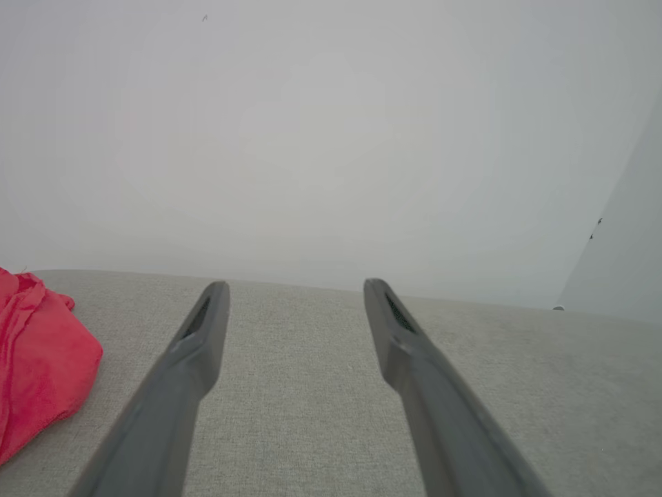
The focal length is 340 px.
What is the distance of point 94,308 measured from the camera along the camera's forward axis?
35.2 cm

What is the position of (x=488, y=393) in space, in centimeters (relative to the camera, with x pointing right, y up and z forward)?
(13.8, -12.8, 31.2)

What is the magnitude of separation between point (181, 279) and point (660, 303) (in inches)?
37.94

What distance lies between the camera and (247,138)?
515 millimetres

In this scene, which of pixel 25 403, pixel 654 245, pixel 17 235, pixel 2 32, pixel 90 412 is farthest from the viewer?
pixel 654 245

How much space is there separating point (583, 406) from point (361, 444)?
0.21 meters

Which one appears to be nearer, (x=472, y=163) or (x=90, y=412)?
(x=90, y=412)

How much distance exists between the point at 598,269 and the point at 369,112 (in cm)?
63.3

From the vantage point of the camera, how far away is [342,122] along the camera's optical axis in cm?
54.1

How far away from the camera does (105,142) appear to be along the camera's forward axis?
1.554ft

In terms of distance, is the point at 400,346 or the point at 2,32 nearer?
the point at 400,346

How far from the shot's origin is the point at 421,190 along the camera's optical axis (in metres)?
0.62

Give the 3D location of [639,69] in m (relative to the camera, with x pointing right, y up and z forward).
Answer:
(0.562, 0.326, 0.628)

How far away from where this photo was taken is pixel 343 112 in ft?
1.76

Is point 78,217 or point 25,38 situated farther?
point 78,217

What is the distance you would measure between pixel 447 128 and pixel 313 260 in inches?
12.75

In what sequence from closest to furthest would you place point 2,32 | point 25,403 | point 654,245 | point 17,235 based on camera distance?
point 25,403 < point 2,32 < point 17,235 < point 654,245

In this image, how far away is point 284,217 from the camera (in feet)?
1.90

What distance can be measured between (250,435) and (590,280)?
0.83 meters

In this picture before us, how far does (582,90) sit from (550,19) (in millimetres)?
142

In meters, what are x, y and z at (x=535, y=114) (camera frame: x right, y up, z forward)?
(0.359, 0.236, 0.614)

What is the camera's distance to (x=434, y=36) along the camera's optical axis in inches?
20.64

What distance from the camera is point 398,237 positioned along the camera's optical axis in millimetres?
645
